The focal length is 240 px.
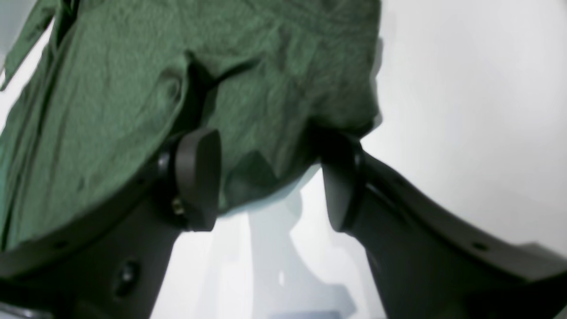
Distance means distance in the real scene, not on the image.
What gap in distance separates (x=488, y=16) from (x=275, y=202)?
13.6 centimetres

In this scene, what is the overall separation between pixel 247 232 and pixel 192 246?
0.046 m

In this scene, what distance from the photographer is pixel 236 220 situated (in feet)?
0.499

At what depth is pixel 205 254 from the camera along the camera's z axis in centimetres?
15.9

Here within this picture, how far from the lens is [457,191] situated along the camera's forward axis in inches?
4.11

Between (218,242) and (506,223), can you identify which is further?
(218,242)

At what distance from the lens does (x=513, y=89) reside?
0.331 ft

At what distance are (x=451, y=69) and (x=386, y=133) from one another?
40 millimetres

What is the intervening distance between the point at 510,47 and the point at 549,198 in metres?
0.065

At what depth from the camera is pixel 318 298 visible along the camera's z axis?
125 mm

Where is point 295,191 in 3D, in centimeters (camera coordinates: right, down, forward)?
(0.6, 1.8, 13.5)

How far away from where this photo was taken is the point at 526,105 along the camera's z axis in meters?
0.098

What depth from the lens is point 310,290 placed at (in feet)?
0.419

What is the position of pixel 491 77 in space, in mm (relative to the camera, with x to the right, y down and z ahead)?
(91, -36, 105)

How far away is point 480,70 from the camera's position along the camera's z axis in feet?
0.351

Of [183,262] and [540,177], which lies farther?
[183,262]

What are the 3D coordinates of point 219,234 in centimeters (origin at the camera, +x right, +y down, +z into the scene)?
(-4.2, 4.9, 15.8)

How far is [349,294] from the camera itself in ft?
0.391

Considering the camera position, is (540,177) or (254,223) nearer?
(540,177)

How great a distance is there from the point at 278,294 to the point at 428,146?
0.360 ft

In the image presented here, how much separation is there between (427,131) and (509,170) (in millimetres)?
34
